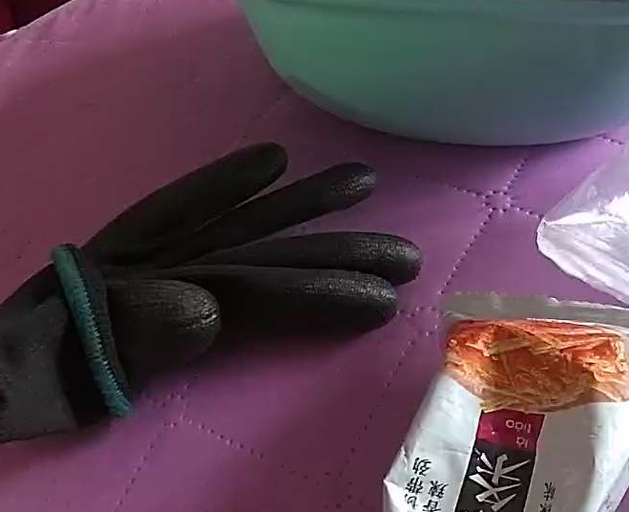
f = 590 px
> Point (525, 23) and point (569, 151): distance?
[A] 61 mm
[B] 42 mm
[C] 30 mm
[D] 86 mm
[D]
> the camera and point (525, 23) more than 340 mm apart?
[A] No
[B] Yes
[A]
> please estimate depth for point (530, 26)
[A] 17 mm
[B] 35 mm
[C] 74 mm
[D] 156 mm
[D]
> Given point (556, 375) and point (531, 104), return the one closer to the camera.
[A] point (556, 375)
[B] point (531, 104)
[A]
> Let me know the depth of point (290, 317).
[A] 171 mm
[B] 328 mm
[A]
> Quick one: depth of point (448, 224)?
[A] 95 mm
[B] 206 mm
[C] 44 mm
[D] 445 mm
[B]
> How far does the camera sit from point (569, 151)?
[A] 391 mm
[B] 224 mm
[B]
> Between point (448, 224) and point (530, 26), what's the distance?
[A] 169 mm
[B] 78 mm
[B]
